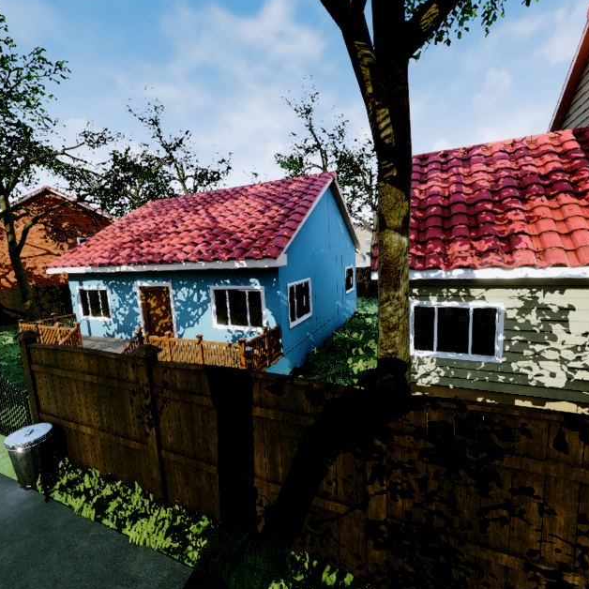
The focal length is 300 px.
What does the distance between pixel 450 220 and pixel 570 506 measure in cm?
618

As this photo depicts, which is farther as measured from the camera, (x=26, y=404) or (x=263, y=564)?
(x=26, y=404)

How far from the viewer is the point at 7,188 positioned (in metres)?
17.6

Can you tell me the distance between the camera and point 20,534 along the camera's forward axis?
451 centimetres

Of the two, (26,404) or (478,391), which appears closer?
(26,404)

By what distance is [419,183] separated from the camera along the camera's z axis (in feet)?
28.4

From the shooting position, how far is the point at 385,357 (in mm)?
4507

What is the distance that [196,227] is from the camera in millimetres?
11301

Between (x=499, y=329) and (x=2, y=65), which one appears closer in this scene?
(x=499, y=329)

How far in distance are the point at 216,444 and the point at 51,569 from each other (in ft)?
8.56

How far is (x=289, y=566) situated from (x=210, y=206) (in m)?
12.0

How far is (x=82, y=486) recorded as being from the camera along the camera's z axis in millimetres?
5264

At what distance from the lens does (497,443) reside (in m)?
2.78

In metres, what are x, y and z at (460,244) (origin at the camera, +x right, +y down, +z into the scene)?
(3.74, -1.13, 6.74)

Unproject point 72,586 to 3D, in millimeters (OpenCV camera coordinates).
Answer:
(-2754, 3626, 3747)

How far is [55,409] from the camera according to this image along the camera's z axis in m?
5.83

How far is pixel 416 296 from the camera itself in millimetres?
7403

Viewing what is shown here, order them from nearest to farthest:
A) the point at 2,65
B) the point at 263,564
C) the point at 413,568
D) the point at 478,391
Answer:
the point at 413,568 < the point at 263,564 < the point at 478,391 < the point at 2,65

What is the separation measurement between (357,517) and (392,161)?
4328mm

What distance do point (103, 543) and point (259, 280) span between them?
632 cm

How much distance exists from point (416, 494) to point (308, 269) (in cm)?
820

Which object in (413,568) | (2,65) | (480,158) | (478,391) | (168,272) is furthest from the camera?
(2,65)

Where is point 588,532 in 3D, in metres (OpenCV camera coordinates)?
(2.53, 2.04, 2.60)
